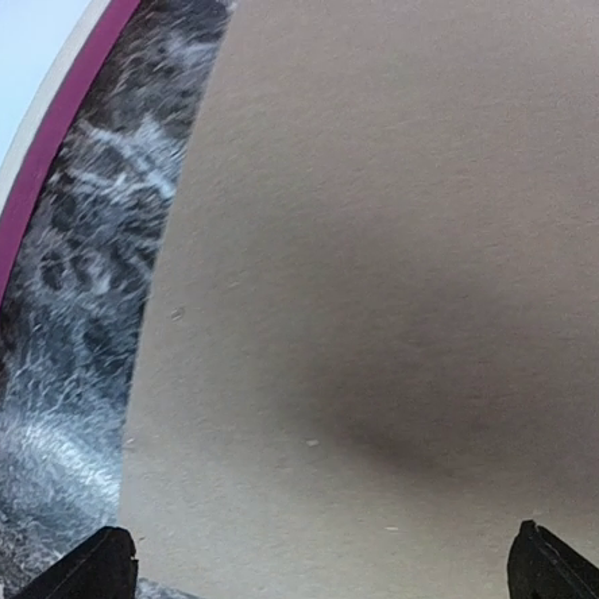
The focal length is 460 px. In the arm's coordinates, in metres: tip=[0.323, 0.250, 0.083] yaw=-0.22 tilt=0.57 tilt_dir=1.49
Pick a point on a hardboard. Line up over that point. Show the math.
Hardboard: pixel (458, 306)
Going straight down, the gripper lands at: (339, 493)
Error right in the image ≈ 0.043 m
Error up in the image ≈ 0.065 m
Image right, in the arm's axes = (cos(yaw), sin(yaw)) = (cos(-0.22), sin(-0.22)) = (0.976, -0.218)
Image up, in the arm's axes = (-sin(yaw), cos(yaw)) = (0.218, 0.976)
Move = error right × image right + error up × image up = 0.043 × (0.976, -0.218) + 0.065 × (0.218, 0.976) = (0.056, 0.054) m
Target = tip + move = (0.323, 0.250) + (0.056, 0.054) = (0.379, 0.304) m
Distance to move = √(0.056² + 0.054²) = 0.078 m
Lined up already (within 0.02 m)? 0.078 ≥ 0.02, so no
